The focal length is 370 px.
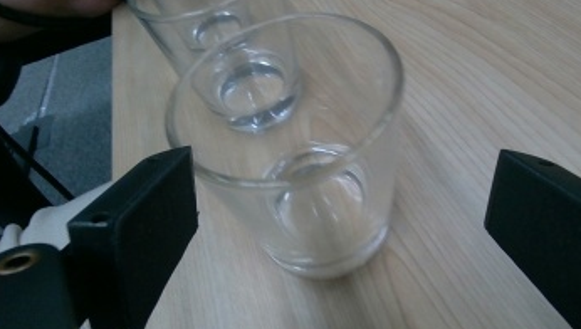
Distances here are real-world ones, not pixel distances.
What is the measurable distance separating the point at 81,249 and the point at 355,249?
0.10 m

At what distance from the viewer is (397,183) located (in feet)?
0.58

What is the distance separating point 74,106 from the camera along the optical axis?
4.348 ft

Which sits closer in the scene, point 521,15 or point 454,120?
point 454,120

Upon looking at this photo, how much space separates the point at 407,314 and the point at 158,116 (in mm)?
192

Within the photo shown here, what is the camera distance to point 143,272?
0.07 metres

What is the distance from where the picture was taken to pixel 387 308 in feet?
0.48

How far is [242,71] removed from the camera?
0.16 m

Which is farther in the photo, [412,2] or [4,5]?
[4,5]

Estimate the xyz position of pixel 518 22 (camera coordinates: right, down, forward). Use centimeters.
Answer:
(14.4, -9.0, 22.1)

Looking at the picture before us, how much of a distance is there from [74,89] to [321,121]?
4.868 feet

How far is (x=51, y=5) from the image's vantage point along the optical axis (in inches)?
13.23

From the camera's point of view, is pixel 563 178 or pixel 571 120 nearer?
pixel 563 178

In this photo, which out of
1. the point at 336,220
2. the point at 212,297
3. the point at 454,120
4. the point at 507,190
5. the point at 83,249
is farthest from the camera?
the point at 454,120

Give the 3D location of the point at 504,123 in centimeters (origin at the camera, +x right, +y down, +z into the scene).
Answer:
(11.0, -2.1, 18.1)

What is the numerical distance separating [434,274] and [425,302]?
0.01 meters

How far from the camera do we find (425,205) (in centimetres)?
16.6

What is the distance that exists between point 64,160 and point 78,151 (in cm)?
4.6

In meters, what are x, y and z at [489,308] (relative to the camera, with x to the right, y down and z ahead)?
(0.076, 0.055, 0.137)

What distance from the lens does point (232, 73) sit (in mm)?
154

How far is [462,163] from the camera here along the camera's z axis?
17.4cm

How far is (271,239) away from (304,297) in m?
0.04

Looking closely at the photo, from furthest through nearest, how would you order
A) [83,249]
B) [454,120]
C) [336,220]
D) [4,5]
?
[4,5]
[454,120]
[336,220]
[83,249]
